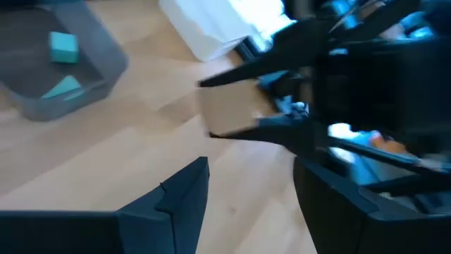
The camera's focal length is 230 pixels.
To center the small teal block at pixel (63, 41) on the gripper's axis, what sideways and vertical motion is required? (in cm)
25.5 cm left / 6.5 cm up
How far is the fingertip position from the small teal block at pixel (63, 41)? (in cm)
37.2 cm
